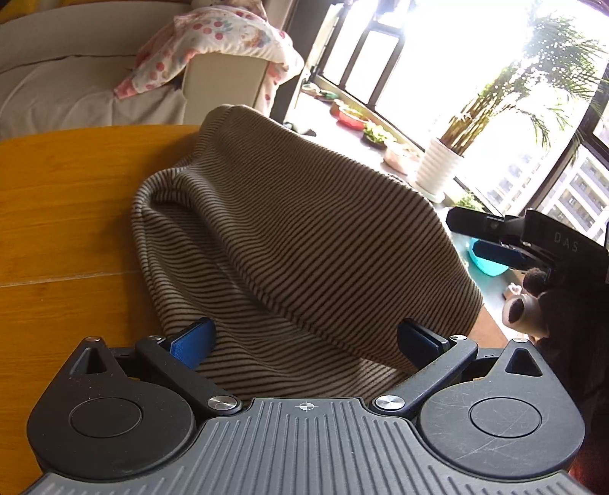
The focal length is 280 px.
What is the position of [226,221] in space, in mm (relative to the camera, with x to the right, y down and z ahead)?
(-54, -21, 189)

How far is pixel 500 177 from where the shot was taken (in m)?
1.705

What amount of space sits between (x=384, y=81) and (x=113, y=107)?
2.843 m

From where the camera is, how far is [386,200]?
0.156 meters

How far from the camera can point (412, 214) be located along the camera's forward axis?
152mm

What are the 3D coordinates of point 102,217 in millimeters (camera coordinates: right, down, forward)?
(-176, -29, 201)

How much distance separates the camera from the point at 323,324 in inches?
6.14

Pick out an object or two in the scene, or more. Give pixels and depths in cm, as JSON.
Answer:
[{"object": "striped black-and-beige garment", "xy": [289, 228], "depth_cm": 17.5}, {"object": "white plant pot", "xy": [438, 167], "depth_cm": 174.5}, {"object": "wooden table", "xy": [65, 213], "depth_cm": 18.6}]

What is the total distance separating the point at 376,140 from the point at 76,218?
2.553m

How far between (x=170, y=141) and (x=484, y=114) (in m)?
1.916

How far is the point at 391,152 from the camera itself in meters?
2.160

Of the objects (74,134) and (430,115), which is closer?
(74,134)

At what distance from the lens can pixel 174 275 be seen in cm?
17.5

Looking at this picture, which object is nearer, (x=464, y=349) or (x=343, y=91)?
(x=464, y=349)

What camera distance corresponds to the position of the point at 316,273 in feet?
0.527

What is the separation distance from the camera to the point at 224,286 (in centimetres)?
18.2

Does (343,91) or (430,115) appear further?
(343,91)

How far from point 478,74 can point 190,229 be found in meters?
2.507
